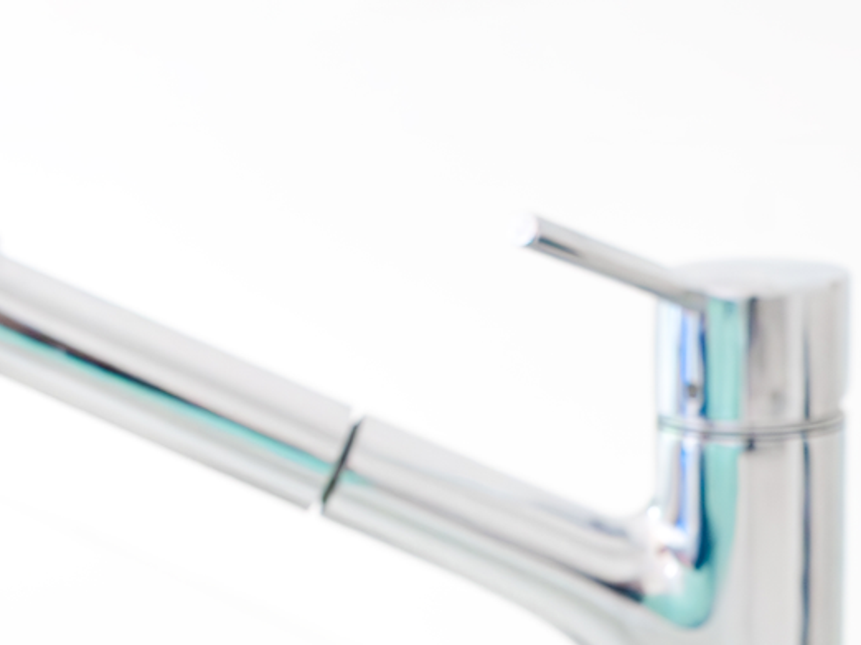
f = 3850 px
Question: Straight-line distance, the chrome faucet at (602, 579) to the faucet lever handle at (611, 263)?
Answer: 99 mm

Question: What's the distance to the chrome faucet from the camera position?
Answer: 1075 mm

